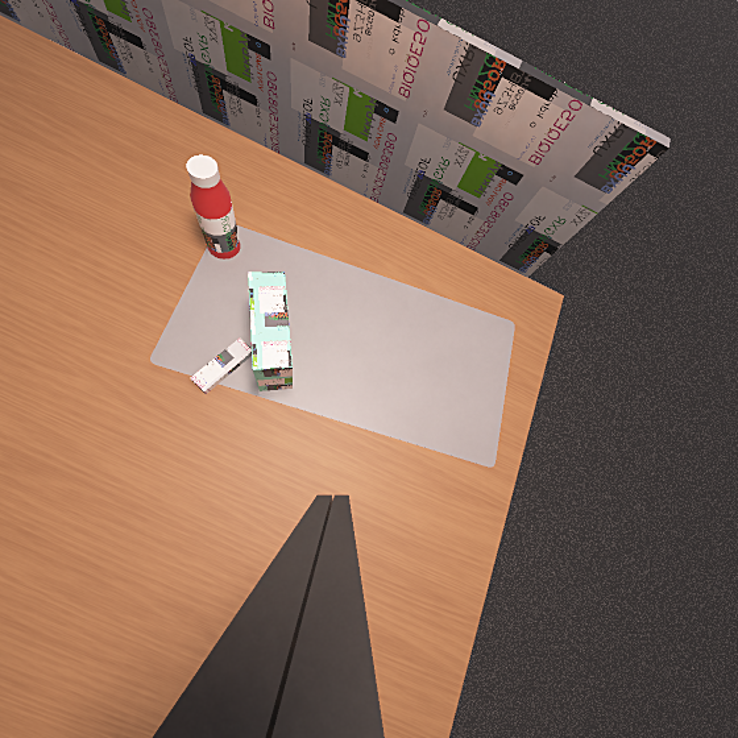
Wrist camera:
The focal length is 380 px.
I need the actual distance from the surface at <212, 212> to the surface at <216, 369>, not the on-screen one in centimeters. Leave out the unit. 17.8
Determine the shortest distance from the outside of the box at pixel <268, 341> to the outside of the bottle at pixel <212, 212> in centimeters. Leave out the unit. 8.0
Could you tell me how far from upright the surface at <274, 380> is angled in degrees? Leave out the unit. 0
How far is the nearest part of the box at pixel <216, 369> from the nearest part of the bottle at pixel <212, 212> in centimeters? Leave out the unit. 12.0
